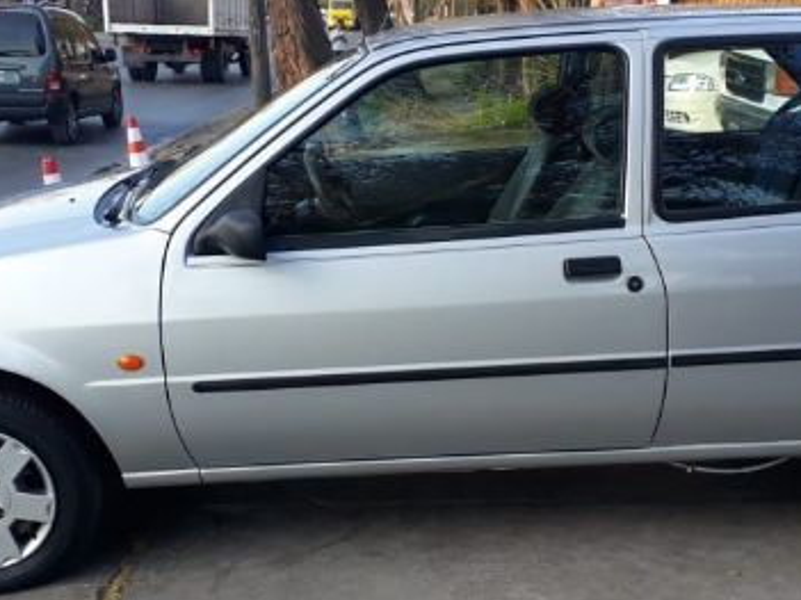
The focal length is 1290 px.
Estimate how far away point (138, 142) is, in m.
8.805
